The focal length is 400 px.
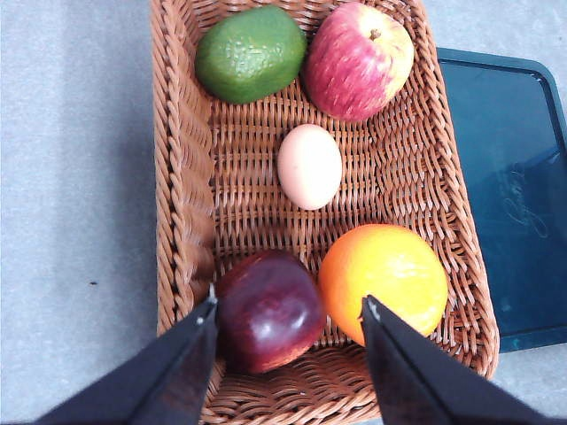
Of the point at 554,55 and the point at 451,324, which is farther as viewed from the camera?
the point at 554,55

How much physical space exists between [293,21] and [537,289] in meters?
0.295

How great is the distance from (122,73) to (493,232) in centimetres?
32.2

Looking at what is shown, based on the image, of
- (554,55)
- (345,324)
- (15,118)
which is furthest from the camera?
(554,55)

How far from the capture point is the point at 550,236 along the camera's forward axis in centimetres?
36.8

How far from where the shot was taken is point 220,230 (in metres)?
0.269

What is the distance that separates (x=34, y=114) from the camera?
10.35 inches

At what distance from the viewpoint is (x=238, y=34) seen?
24.8 cm

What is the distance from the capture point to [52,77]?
273mm

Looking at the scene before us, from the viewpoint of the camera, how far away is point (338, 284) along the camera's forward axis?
0.235 metres

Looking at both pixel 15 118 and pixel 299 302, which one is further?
pixel 15 118

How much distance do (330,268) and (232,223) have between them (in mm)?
75

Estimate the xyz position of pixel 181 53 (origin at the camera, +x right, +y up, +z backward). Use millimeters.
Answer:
(-69, 96, -245)

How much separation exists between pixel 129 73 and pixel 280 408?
0.243 m

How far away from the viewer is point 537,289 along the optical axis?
34.7cm

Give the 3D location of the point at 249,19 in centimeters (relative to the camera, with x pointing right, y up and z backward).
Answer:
(-2.8, 12.0, -25.2)

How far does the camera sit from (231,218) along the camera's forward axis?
0.271 m

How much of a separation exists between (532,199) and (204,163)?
0.301 meters

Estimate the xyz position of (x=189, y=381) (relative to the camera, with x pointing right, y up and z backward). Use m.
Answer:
(-0.025, -0.040, -0.096)

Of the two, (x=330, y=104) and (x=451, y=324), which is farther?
(x=330, y=104)

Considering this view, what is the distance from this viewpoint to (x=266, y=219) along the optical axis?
280mm

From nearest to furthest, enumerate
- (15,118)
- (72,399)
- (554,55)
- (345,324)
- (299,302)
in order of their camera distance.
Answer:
(72,399), (299,302), (345,324), (15,118), (554,55)

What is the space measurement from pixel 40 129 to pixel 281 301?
0.638ft
